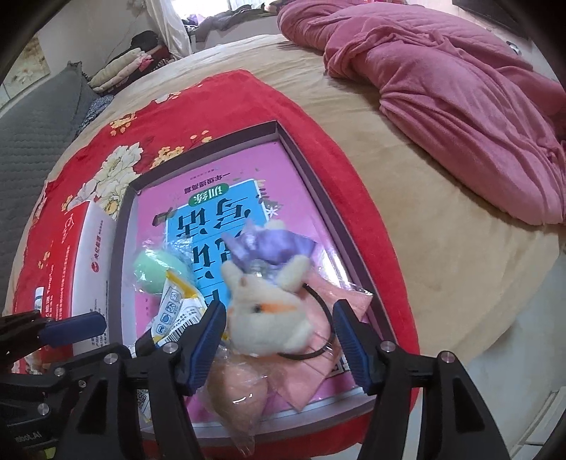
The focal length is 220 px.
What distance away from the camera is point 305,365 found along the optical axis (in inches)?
4.94

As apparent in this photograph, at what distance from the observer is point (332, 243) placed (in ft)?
0.602

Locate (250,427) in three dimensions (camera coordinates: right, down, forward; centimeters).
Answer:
(-1.9, 11.2, 10.0)

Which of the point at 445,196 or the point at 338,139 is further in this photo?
the point at 338,139

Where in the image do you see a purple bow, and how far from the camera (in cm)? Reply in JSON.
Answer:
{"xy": [276, 246], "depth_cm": 14.7}

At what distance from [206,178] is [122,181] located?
202 mm

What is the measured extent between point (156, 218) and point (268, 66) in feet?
1.911

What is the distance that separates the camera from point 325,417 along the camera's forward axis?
0.107 meters

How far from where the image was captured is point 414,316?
0.151 metres

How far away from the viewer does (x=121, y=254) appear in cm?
20.0

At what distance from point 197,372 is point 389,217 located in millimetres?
201

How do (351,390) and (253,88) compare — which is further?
(253,88)

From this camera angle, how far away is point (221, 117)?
0.331 meters

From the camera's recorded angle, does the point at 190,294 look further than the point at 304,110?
No

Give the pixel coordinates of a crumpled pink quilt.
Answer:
(452,88)

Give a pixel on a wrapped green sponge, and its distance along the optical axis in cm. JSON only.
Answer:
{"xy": [152, 274], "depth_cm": 15.0}

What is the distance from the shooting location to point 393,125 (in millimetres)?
262

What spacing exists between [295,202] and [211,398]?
7.15 inches

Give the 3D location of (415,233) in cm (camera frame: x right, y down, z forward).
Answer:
(13.1, -1.4, 18.2)

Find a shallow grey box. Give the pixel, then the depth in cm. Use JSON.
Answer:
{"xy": [308, 170], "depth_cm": 19.7}

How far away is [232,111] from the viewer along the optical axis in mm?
336
